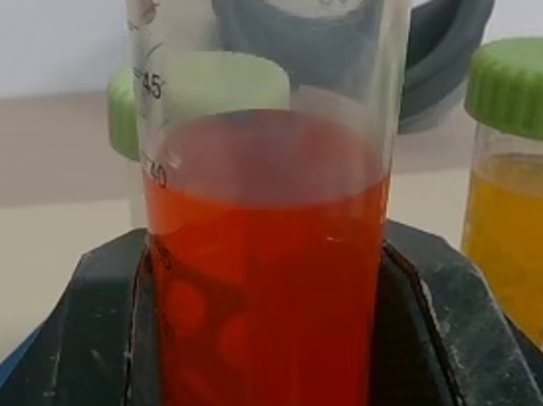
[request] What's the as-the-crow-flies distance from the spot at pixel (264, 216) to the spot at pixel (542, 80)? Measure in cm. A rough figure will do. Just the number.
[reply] 10
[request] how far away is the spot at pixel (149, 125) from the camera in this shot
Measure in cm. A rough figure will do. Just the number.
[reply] 8
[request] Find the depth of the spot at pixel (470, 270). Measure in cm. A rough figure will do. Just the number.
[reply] 8
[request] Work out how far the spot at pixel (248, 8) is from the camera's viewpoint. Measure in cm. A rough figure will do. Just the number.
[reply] 7
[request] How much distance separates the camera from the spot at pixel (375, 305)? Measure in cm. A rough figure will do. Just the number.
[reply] 9
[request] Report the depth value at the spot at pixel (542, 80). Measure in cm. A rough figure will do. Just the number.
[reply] 16
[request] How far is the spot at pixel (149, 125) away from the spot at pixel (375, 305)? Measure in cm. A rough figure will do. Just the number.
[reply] 3
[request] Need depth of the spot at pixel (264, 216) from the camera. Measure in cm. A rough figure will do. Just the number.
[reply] 7
